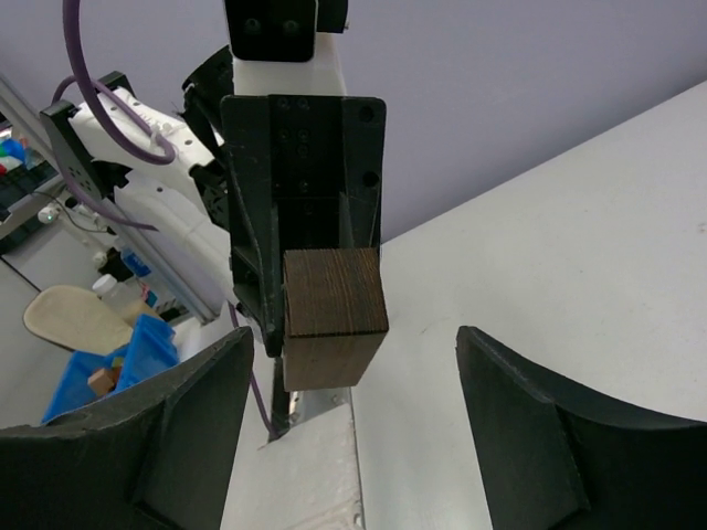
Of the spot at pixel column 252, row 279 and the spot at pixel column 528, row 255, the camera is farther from the spot at pixel column 528, row 255.
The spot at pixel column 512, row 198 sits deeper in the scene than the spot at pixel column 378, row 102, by 48.0 cm.
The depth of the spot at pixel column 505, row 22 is 67.8 cm.
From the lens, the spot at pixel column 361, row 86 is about 69.7 cm away.
